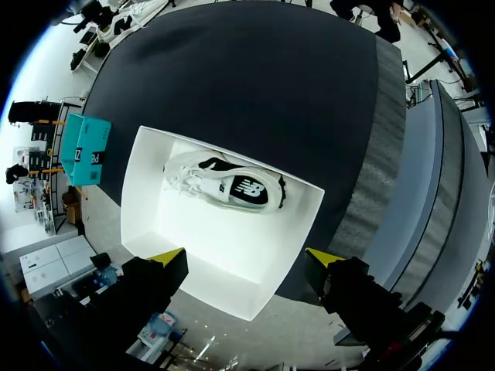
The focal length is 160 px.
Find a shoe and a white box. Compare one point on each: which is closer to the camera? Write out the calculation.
Shoe: at (202, 174), depth ≈ 31.5 cm
White box: at (241, 253), depth ≈ 40.0 cm
Comparison: 31.5 < 40.0
Answer: shoe
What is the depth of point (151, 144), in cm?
33.2
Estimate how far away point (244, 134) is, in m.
0.38
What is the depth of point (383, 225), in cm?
31.9
